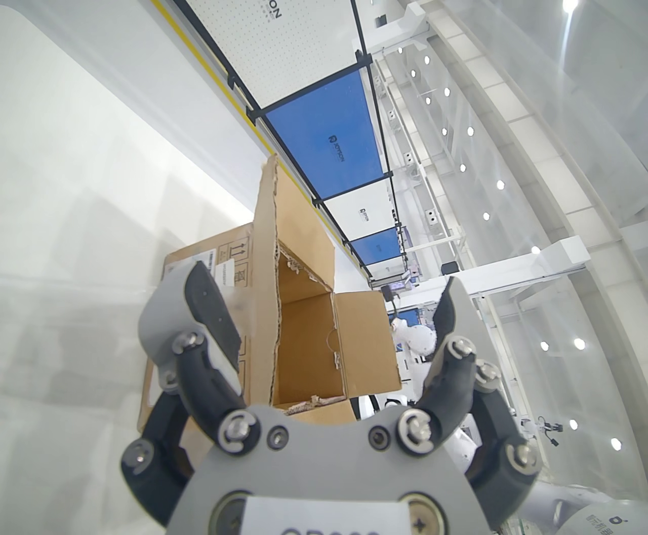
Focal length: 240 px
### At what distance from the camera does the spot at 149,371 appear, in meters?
0.29

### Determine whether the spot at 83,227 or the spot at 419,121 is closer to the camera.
spot at 83,227

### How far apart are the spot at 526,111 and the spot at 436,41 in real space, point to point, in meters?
3.24

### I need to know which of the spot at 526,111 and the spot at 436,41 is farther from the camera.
spot at 436,41

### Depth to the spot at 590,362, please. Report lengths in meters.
4.06

